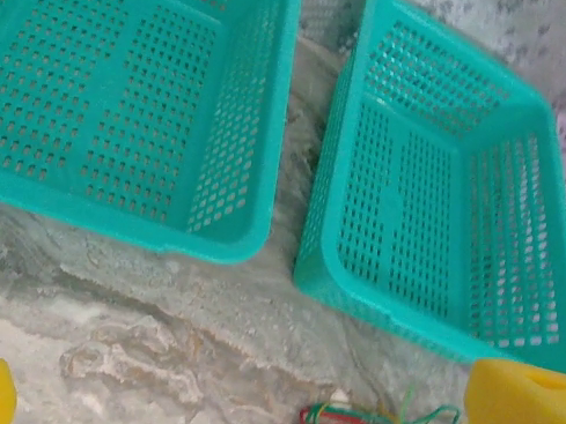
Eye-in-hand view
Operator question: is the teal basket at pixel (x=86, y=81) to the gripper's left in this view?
yes
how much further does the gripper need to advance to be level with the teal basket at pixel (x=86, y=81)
33.9 centimeters
